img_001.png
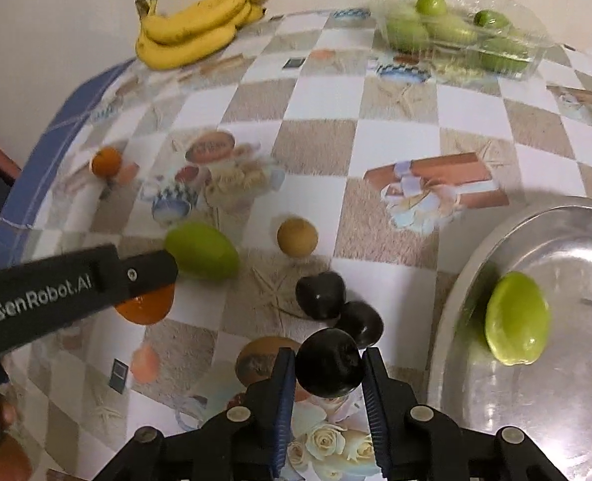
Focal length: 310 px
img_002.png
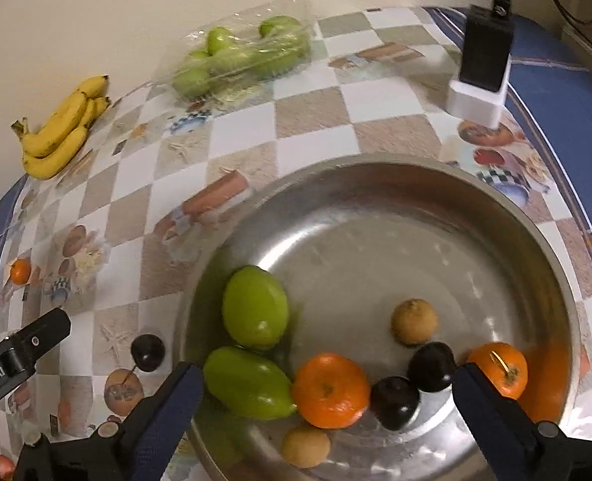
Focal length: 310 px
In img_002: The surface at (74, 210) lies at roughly 326 millimetres from the camera.
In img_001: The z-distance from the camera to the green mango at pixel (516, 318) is 123 millimetres.
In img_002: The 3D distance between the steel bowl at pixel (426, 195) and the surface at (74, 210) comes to 403 millimetres.
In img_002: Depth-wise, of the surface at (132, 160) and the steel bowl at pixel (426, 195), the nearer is the steel bowl at pixel (426, 195).
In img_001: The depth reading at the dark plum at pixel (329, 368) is 104 millimetres.
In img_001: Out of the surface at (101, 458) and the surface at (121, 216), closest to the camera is the surface at (101, 458).
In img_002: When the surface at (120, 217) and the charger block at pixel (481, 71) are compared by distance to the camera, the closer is the charger block at pixel (481, 71).
